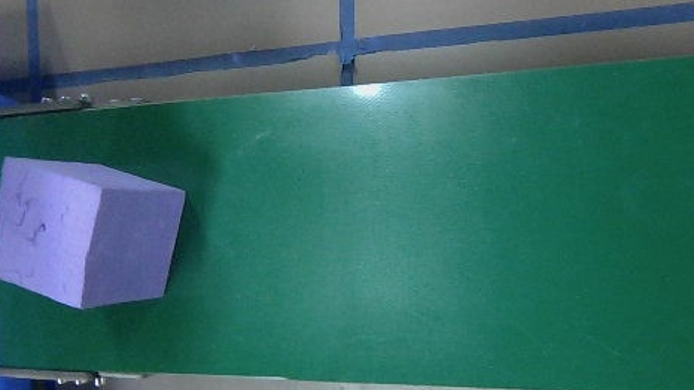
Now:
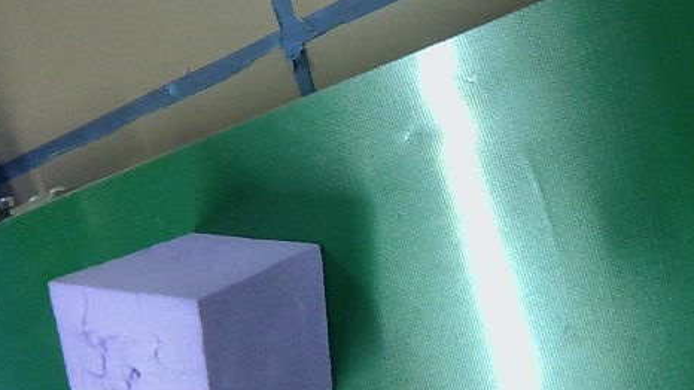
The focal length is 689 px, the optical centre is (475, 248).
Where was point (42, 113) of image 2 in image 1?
[111, 46]
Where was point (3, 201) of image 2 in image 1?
[84, 99]
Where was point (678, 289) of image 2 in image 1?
[581, 260]
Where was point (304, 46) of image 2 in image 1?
[354, 57]
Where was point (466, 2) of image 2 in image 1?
[481, 61]
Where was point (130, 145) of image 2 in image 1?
[183, 90]
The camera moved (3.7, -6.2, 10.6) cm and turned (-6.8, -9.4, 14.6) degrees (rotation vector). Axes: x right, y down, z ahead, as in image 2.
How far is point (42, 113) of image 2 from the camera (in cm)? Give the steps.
In image 1: (111, 46)
Lens distortion: small
Corrected for the turn = (111, 46) rotated by (6.8, 9.4, -14.6) degrees = (189, 56)
Disparity in x = 189 - 42 = 147 px
Pixels from centre = 189 - 475 = -286 px
Depth = (focal length × move right - pixels from centre × move ahead) / disparity = (689 × 3.7 - (-286) × 10.6) / 147 = (2549.3 - (-3031.6)) / 147 = 5580.9 / 147 = 38.0 cm
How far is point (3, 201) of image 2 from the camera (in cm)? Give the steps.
In image 1: (84, 99)
Lens distortion: small
Corrected for the turn = (84, 99) rotated by (6.8, 9.4, -14.6) degrees = (181, 112)
Disparity in x = 181 - 3 = 178 px
Pixels from centre = 181 - 475 = -294 px
Depth = (focal length × move right - pixels from centre × move ahead) / disparity = (689 × 3.7 - (-294) × 10.6) / 178 = (2549.3 - (-3116.4)) / 178 = 5665.7 / 178 = 31.8 cm
